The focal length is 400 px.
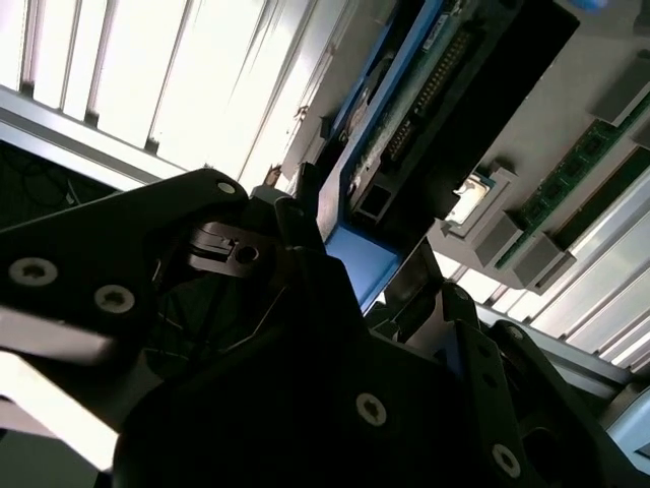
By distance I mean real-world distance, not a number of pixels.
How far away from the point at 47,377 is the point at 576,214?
303 mm

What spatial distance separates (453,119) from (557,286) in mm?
272

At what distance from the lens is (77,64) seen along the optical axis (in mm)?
238

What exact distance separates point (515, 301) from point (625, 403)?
0.15m

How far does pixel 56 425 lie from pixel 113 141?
240mm

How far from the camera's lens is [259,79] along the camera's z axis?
0.790 ft

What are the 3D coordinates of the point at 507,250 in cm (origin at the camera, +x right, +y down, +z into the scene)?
(12.1, 0.6, 26.3)

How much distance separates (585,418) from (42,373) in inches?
4.48

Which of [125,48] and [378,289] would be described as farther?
[125,48]

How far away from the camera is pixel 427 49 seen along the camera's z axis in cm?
10.9

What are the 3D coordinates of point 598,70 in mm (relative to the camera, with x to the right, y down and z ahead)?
(158, -98, 228)

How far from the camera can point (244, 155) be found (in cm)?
26.6

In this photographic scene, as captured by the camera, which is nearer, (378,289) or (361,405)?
(361,405)

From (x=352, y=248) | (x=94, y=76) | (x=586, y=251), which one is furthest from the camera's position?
(x=586, y=251)

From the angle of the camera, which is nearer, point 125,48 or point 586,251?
point 125,48

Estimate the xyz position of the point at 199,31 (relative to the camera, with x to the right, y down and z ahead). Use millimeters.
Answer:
(-71, -121, 228)

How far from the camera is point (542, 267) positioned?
0.888 feet

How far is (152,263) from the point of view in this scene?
0.08 meters

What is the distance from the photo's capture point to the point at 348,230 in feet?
0.36

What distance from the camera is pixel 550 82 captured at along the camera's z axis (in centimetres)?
23.2

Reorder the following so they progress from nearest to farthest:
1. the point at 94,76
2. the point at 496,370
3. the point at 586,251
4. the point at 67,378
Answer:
1. the point at 67,378
2. the point at 496,370
3. the point at 94,76
4. the point at 586,251

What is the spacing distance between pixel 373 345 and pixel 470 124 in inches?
2.25

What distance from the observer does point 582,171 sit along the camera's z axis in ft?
0.76
